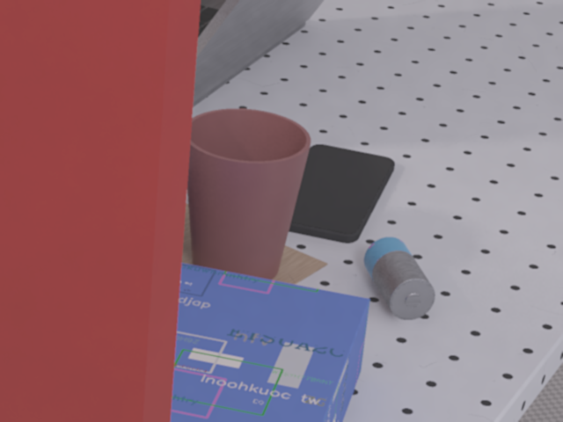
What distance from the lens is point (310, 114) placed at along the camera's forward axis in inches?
59.76

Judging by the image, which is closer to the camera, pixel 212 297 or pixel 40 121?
pixel 40 121

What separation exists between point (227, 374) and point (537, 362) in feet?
0.834

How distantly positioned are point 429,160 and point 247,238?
0.286 meters

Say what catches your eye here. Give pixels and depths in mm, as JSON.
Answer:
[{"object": "phone", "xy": [339, 192], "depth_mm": 1371}]

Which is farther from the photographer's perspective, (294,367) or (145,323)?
(294,367)

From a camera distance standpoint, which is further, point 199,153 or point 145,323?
point 199,153

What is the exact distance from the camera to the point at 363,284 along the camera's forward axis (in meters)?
1.264

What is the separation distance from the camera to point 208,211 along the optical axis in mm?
1214

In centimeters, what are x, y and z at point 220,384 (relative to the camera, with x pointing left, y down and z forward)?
(3.5, 10.1, 102.7)

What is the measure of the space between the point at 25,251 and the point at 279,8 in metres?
0.908

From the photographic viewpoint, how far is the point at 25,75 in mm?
581

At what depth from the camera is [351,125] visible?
1.506m

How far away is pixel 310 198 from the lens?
1.359 m

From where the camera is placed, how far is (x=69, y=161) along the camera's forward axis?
1.924 feet

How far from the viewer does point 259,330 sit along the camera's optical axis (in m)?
1.084

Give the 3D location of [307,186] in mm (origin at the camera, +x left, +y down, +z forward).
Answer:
(-20, -19, 1376)

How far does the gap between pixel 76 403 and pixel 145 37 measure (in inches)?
5.72
